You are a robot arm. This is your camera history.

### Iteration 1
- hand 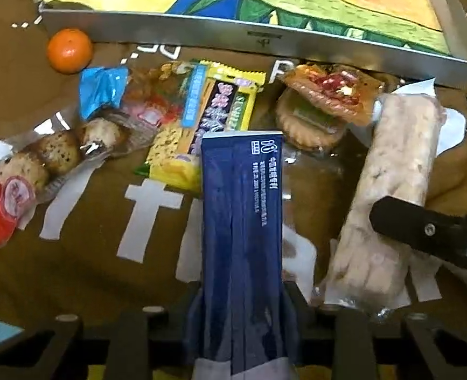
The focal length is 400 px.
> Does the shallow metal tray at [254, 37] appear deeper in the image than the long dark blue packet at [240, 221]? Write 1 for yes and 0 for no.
1
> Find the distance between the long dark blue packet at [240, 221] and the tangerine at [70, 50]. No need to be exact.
about 195 mm
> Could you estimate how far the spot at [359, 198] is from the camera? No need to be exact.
about 206 mm

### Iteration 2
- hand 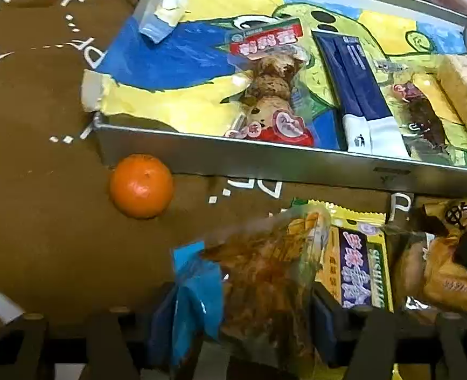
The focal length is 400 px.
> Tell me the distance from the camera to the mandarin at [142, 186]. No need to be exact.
about 196 mm
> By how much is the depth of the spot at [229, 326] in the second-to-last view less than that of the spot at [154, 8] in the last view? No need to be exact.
180 mm
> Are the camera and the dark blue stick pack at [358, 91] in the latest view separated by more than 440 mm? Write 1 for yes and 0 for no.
0
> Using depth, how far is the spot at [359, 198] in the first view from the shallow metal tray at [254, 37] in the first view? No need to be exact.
about 138 mm
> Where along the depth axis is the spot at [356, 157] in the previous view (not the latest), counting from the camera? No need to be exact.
about 264 mm
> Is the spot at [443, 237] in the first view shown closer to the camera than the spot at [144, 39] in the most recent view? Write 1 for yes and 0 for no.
1
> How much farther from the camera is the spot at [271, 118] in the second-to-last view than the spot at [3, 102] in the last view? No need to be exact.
70 mm
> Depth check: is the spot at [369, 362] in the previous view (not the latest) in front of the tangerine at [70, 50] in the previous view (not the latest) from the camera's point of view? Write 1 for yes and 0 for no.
1
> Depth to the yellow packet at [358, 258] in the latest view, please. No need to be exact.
about 195 mm
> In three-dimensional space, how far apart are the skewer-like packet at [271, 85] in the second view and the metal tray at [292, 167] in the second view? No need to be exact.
about 63 mm
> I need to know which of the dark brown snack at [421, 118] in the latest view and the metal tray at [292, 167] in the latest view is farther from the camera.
the dark brown snack
